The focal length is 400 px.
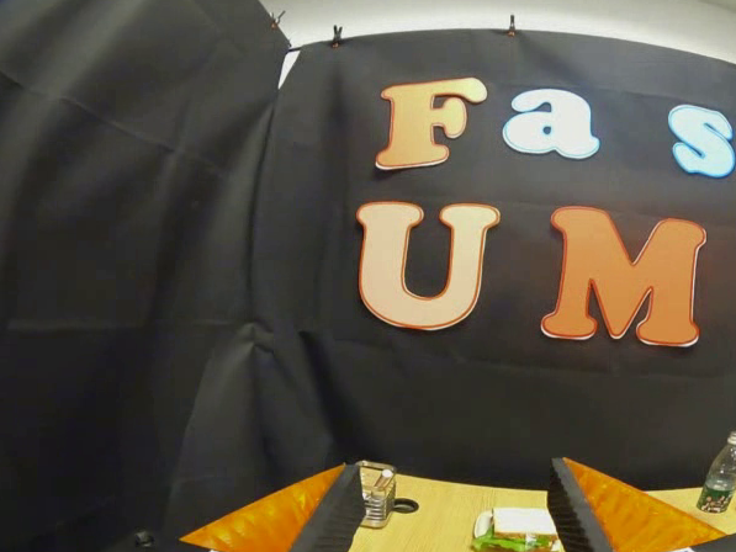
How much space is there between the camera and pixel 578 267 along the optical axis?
30.71 inches

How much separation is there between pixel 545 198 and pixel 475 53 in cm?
62.3

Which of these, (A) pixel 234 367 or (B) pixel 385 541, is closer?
(B) pixel 385 541

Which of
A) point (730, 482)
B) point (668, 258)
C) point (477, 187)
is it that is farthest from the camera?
point (477, 187)

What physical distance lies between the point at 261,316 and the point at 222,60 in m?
0.824

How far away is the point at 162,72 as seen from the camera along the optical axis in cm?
70.8

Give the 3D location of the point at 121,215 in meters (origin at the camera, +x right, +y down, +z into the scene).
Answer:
(-0.485, -0.136, 0.648)

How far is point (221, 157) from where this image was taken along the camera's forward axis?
0.936m

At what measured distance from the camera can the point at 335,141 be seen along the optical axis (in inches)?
43.74

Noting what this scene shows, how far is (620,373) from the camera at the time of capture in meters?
0.700

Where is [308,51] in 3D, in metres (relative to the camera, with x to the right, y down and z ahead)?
(-0.268, -0.941, 1.241)

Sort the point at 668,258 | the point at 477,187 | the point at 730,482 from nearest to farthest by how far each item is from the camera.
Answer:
the point at 730,482 < the point at 668,258 < the point at 477,187

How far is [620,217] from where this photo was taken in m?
0.763

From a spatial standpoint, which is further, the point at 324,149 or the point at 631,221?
the point at 324,149

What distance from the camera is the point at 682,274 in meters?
0.681

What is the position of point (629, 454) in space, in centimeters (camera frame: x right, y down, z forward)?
(56.5, 45.9, 65.4)

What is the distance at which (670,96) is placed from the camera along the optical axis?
759mm

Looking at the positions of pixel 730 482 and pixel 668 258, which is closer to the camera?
pixel 730 482

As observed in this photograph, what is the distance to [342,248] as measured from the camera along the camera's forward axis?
1.021 meters

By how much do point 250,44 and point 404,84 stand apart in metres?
0.545

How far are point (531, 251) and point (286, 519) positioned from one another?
846 millimetres

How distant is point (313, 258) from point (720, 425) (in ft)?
3.764

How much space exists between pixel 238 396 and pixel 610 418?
0.850 metres
